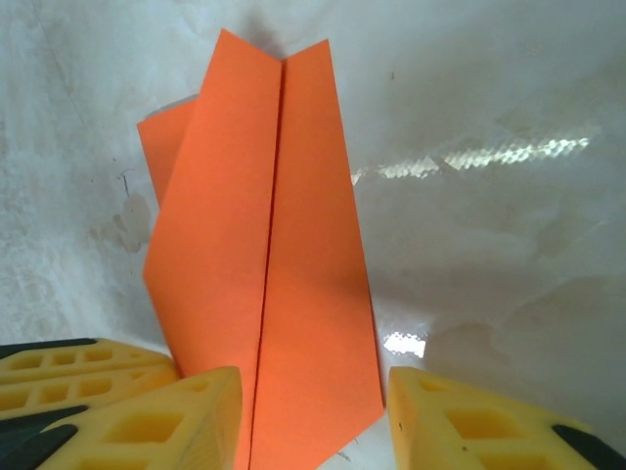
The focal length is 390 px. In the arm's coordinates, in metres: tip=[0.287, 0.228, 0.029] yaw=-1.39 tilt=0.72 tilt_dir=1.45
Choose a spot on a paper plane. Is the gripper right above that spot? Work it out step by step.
Paper plane: at (274, 245)
Where the gripper would land: (361, 350)
Error right in the picture ≈ -0.030 m
Error up in the picture ≈ 0.027 m
Picture right, in the arm's axes = (cos(yaw), sin(yaw)) = (cos(-1.39), sin(-1.39)) = (0.180, -0.984)
Picture up, in the arm's axes = (-sin(yaw), cos(yaw)) = (0.984, 0.180)
Move = error right * picture right + error up * picture up = -0.030 * (0.180, -0.984) + 0.027 * (0.984, 0.180) = (0.021, 0.034) m
Target = tip + move = (0.287, 0.228) + (0.021, 0.034) = (0.308, 0.262) m
Length of the move = sqrt(0.021^2 + 0.034^2) = 0.040 m
Lined up (within 0.02 m)? 0.040 >= 0.02, so no
